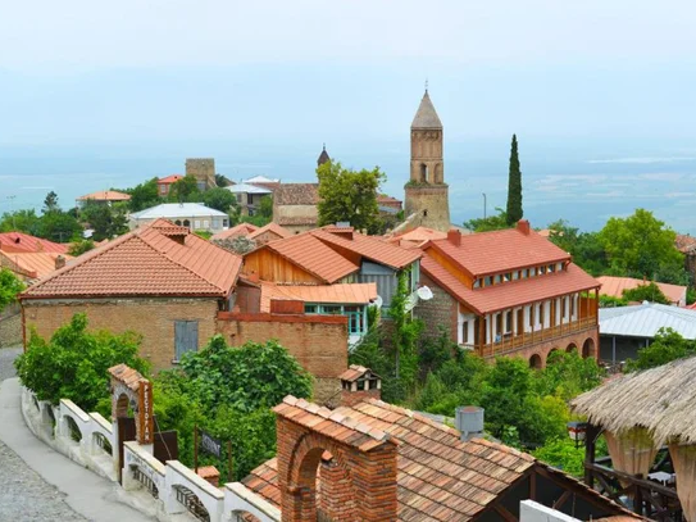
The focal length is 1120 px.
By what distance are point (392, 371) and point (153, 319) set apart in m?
9.66

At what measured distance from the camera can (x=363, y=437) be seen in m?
10.3

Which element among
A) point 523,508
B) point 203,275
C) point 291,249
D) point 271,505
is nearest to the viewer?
point 523,508

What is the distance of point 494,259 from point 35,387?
84.8 ft

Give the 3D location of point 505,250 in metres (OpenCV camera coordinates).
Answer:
(6.53, -0.42, 46.36)

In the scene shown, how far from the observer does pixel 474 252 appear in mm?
44307

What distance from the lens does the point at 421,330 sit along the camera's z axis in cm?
3883

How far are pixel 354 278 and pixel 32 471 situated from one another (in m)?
17.9

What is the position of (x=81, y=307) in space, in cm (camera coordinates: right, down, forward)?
(-646, 112, 2722)

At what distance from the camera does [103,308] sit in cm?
2730

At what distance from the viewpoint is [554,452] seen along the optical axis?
23.3m

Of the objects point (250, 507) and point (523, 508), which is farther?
point (250, 507)

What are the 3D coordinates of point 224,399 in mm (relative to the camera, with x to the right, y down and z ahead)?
(-2643, 2974, 24100)

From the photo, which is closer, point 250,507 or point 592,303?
point 250,507

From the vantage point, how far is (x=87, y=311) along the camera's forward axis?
27.2 metres

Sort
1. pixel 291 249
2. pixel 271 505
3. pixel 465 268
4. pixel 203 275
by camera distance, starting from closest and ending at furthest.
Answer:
pixel 271 505
pixel 203 275
pixel 291 249
pixel 465 268

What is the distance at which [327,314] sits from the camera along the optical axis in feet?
95.3

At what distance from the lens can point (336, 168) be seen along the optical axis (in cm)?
6425

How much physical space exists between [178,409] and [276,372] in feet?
16.0

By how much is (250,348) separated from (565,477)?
44.1 ft

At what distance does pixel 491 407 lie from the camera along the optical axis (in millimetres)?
27118

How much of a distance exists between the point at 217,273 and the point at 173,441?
1261cm

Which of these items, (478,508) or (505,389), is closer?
(478,508)
